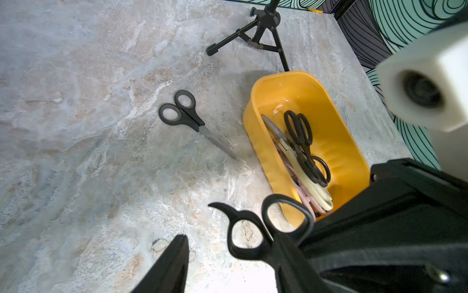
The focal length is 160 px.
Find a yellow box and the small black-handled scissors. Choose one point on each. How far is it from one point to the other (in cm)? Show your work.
Yellow box: pixel (293, 90), depth ≈ 31.6 cm
Small black-handled scissors: pixel (301, 133), depth ≈ 29.9 cm
Difference in the image plane ≈ 7.9 cm
Depth difference = 31.6 - 29.9 = 1.7 cm
Straight-line distance = √(difference in the image plane² + depth difference²) = √(7.9² + 1.7²) = 8.1 cm
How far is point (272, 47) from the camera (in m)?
0.337
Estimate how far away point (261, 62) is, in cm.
36.4
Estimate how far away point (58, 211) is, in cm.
18.2
